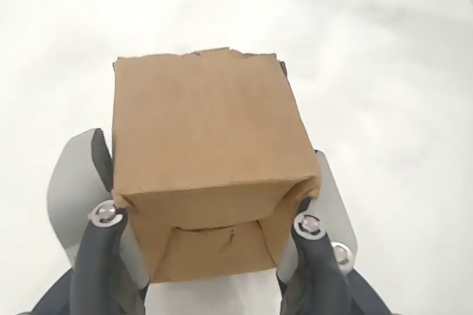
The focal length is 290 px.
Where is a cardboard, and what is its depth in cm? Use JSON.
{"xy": [217, 165], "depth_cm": 9.9}
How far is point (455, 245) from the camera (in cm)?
18.0
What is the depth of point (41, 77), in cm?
22.5
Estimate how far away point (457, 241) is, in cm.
18.1
